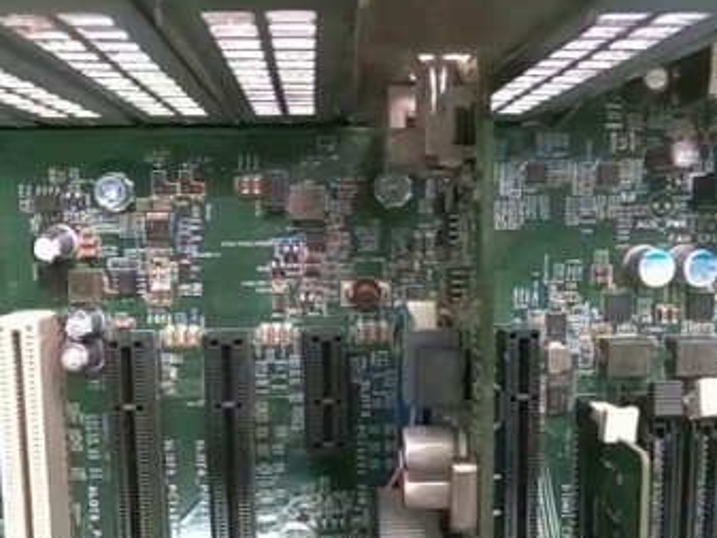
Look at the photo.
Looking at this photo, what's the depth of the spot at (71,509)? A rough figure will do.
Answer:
~18 cm
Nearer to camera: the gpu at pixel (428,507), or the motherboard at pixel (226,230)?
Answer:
the gpu
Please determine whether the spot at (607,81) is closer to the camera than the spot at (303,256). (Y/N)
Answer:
Y
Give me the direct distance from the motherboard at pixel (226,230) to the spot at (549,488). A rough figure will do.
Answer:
~9 cm
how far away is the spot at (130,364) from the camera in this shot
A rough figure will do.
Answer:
~17 cm
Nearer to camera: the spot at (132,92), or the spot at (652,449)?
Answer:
the spot at (132,92)
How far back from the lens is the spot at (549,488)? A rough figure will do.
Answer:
~19 cm
